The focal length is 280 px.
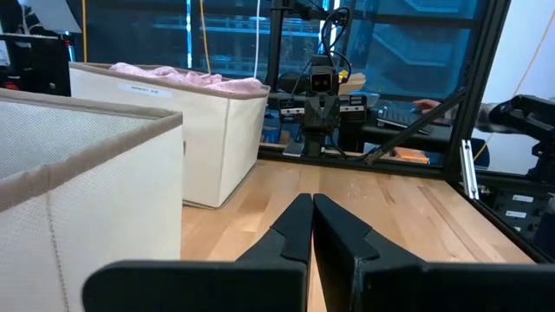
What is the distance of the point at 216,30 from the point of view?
2.751 metres

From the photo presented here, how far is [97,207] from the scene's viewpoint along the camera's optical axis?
14.1cm

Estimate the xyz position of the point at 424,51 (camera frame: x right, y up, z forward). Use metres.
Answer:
(1.302, 0.972, 2.508)

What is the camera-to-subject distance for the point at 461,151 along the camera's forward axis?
71.7cm

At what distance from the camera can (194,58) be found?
9.442 feet

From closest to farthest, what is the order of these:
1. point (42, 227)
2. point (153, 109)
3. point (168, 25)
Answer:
point (42, 227)
point (153, 109)
point (168, 25)

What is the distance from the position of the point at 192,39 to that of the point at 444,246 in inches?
116.85

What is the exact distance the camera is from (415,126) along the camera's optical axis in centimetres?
74.8

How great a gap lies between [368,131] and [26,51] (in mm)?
3020

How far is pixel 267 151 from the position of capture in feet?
2.809

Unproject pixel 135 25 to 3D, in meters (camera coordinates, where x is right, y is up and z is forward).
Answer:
(-1.492, 1.385, 2.875)

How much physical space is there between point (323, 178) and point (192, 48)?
265.2cm

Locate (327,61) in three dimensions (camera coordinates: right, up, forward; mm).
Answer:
(103, 212, 610)

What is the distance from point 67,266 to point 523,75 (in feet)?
9.140

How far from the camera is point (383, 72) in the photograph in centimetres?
260.4

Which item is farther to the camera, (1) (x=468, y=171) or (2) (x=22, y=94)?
(1) (x=468, y=171)

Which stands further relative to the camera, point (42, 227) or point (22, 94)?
point (22, 94)

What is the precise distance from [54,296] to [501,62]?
273.3 cm

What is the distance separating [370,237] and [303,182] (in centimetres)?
59.8

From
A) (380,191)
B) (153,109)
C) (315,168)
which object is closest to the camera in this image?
(153,109)

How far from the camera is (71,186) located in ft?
0.402

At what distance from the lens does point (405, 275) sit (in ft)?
0.128

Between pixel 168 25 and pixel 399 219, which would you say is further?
pixel 168 25
